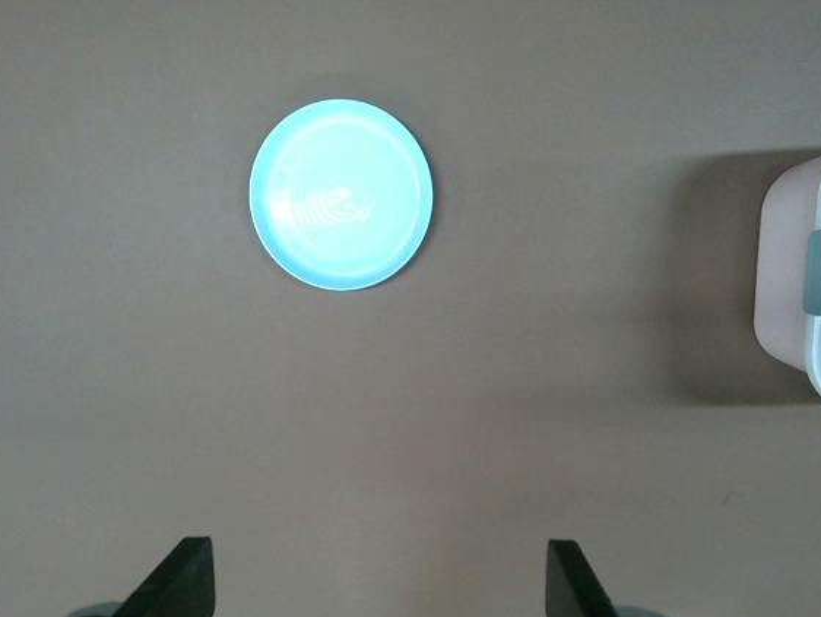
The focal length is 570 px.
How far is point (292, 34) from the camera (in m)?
0.555
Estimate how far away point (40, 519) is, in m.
0.671
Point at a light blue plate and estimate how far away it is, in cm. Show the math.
Location: (341, 193)
Edge pixels: (341, 100), (341, 290)
Size in pixels = 290 - 100 = 190 px
True size ≈ 18.6 cm
Depth = focal length · true size / size in pixels = 570 · 18.6 / 190 = 55.8 cm
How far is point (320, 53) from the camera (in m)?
0.557
